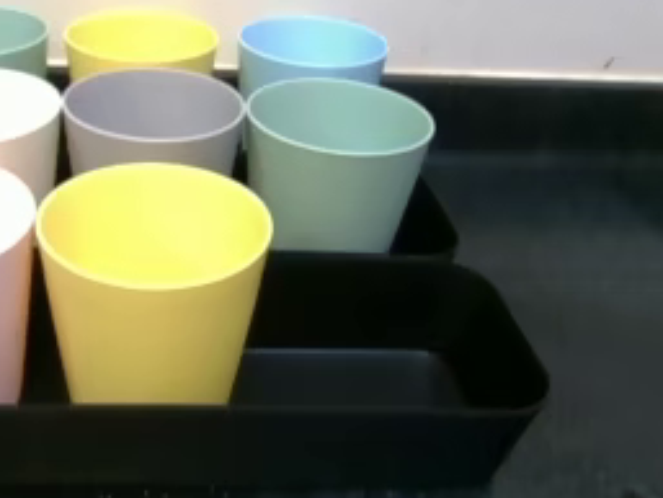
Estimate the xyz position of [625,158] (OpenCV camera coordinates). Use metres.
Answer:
(0.173, -0.054, 0.552)

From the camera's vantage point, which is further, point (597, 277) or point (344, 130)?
point (597, 277)

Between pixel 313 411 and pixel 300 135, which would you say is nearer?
pixel 313 411

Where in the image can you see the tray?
(390,380)

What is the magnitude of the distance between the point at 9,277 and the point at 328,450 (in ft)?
0.381

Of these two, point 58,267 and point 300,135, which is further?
point 300,135

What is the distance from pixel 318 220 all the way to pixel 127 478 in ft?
0.403

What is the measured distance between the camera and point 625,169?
55.3 cm

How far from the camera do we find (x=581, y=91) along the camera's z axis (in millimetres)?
522

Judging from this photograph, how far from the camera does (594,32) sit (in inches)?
20.47

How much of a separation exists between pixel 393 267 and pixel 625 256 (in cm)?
18.1

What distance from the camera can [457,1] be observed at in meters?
0.491

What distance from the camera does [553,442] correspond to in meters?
0.333

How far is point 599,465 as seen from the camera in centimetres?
32.6

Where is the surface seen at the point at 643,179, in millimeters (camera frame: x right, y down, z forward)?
(182, -41, 546)

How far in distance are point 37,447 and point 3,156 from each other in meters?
0.112

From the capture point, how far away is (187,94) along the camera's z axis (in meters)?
0.362

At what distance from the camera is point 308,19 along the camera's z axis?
1.447 ft
